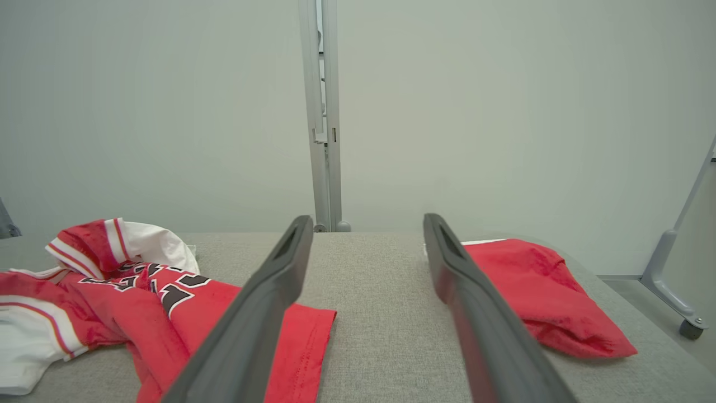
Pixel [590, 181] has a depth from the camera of 71.7 cm.
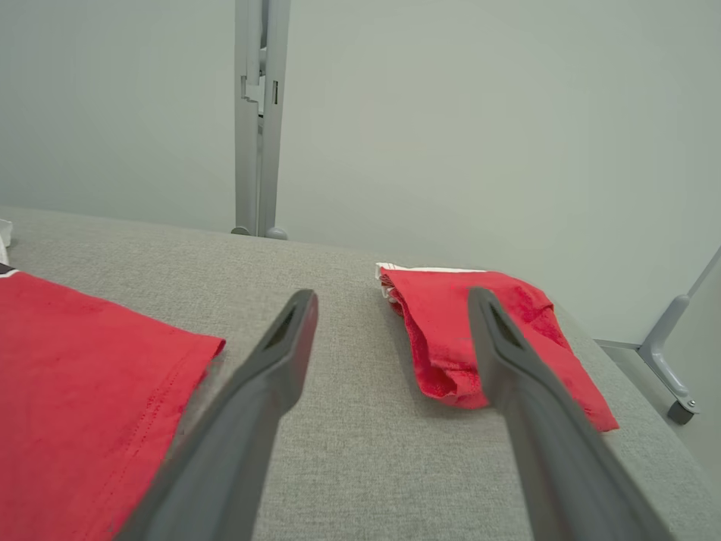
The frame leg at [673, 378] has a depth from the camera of 84.4 cm.
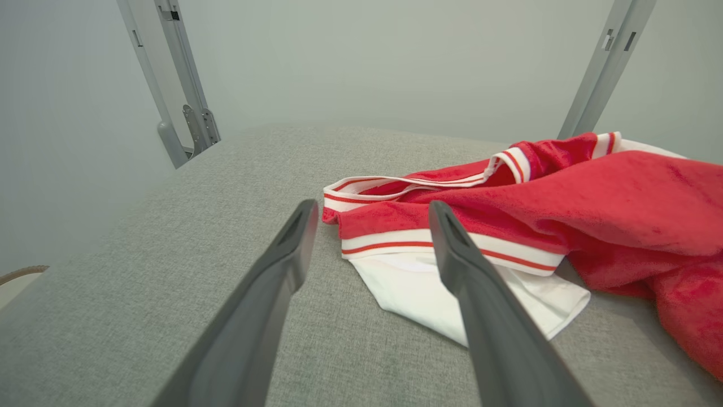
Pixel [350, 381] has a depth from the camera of 15.3 cm.
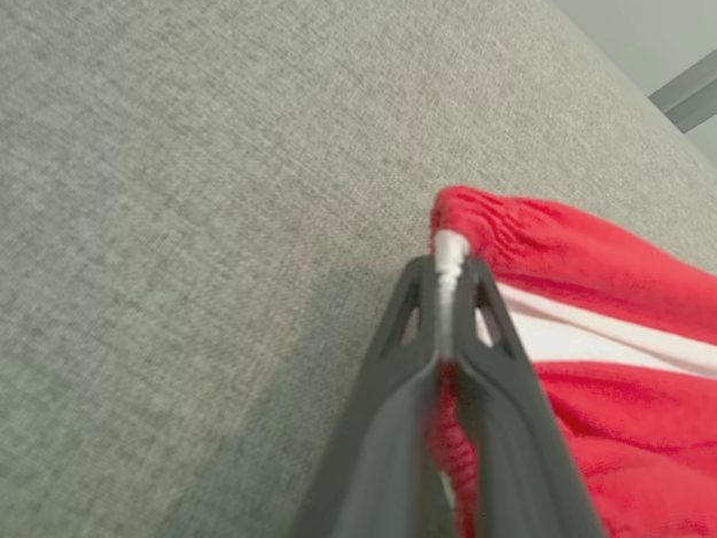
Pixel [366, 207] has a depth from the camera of 14.2 cm.
